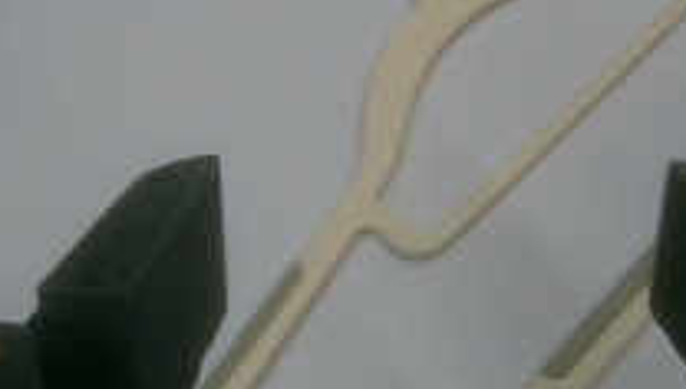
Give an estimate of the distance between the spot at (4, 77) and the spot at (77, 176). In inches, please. 2.2 in.
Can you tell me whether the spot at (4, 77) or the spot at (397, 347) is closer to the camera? The spot at (397, 347).
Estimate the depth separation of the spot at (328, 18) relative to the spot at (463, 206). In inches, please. 1.6 in.
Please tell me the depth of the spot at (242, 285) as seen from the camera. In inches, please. 8.7 in.
